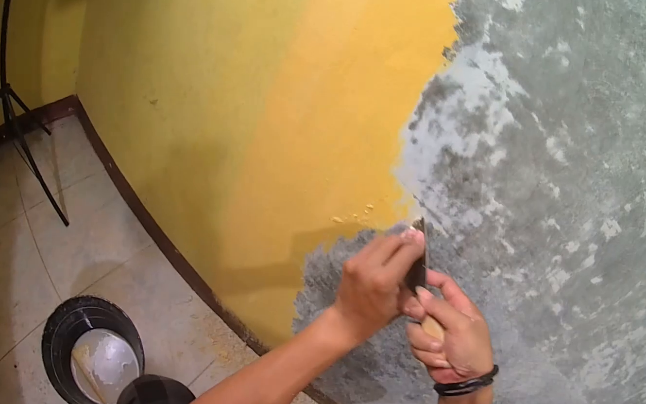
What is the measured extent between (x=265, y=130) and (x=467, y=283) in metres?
0.361

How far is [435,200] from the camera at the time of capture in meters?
0.332

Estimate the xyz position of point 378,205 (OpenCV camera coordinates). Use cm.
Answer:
(7.0, 0.4, 37.8)

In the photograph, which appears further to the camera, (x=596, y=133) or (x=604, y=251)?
(x=604, y=251)

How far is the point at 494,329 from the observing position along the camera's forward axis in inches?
13.52

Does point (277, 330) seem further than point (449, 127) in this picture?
Yes

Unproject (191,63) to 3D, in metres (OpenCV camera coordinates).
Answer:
(-0.248, -0.257, 0.473)

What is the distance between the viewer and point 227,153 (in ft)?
1.657

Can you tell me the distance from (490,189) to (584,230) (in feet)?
0.413

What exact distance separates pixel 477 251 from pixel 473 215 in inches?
1.89

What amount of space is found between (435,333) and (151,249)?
85.4 cm

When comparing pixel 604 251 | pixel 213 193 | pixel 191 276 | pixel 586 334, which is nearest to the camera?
pixel 604 251

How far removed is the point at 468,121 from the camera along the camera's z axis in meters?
0.277

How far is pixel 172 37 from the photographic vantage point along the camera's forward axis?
1.599ft

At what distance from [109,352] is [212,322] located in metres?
0.328

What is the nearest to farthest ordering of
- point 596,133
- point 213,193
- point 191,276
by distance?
point 596,133 → point 213,193 → point 191,276

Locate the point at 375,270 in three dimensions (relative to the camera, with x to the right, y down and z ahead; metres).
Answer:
(0.053, 0.069, 0.294)

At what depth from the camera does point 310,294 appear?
518 mm

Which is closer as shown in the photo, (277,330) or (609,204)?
(609,204)

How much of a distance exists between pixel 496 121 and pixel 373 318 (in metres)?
0.247

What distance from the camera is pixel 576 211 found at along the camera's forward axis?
0.774ft

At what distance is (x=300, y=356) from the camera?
291 millimetres

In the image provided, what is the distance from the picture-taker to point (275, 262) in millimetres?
532
